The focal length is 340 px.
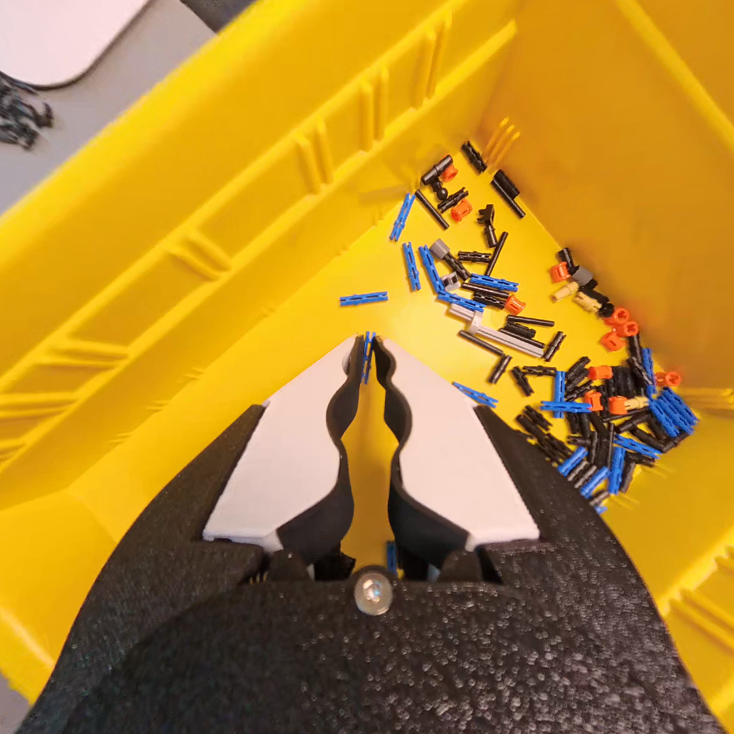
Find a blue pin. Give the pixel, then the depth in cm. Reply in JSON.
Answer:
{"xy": [367, 358], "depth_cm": 12.7}

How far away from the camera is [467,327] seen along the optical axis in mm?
164

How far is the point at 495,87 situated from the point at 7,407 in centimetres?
20.6

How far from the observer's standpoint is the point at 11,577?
126 mm

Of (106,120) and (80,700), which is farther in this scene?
(106,120)

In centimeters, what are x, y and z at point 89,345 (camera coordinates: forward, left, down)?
(10.3, 8.2, -0.6)

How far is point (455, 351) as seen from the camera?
0.168 meters

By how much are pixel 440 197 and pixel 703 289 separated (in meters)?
0.113

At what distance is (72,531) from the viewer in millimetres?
153

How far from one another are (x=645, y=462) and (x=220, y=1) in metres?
0.309

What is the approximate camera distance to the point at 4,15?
167 millimetres

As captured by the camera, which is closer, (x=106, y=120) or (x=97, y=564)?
(x=97, y=564)

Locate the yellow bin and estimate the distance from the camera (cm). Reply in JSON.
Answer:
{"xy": [231, 216], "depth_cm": 10.1}

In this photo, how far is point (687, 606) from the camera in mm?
116

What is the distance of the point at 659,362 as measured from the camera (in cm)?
16.9

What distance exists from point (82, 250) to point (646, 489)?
0.231 meters

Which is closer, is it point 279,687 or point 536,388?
point 279,687

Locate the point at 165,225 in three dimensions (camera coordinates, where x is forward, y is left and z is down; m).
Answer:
(0.090, 0.052, -0.036)

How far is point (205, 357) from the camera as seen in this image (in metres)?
0.158
